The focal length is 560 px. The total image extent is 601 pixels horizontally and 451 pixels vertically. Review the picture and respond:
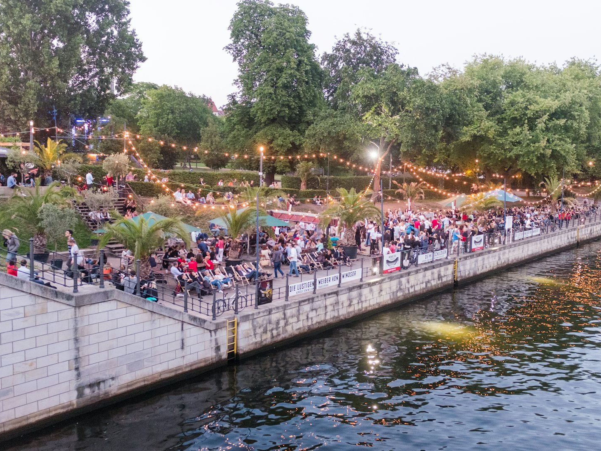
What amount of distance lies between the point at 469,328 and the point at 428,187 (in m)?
36.1

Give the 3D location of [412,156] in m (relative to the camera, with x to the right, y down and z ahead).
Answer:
(11.18, -6.86, 55.28)

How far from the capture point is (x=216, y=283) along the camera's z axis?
18.6 m

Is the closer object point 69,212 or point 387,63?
point 69,212

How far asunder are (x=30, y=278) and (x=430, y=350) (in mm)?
12693

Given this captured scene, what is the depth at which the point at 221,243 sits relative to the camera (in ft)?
74.6

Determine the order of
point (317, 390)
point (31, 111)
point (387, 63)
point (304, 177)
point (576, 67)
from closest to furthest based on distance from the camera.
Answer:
point (317, 390), point (31, 111), point (304, 177), point (387, 63), point (576, 67)

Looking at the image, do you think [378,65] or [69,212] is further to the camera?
[378,65]

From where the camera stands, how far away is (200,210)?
2820 centimetres

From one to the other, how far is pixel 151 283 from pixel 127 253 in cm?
303

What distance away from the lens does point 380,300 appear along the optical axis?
23.1 m

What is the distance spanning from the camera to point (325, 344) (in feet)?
63.4

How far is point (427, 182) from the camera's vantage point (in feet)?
199

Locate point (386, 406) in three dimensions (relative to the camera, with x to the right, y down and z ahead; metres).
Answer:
(2.29, 4.84, 14.87)

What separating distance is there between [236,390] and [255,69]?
118ft

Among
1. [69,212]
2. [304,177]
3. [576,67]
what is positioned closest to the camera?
[69,212]

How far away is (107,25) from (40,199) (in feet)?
83.7

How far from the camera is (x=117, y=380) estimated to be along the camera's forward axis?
14.1 m

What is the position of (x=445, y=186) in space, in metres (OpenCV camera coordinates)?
(16.01, -4.29, 61.20)

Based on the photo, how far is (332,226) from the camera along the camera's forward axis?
2856cm

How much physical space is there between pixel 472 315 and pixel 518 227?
48.2 ft

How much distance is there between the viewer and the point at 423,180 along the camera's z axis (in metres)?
60.2
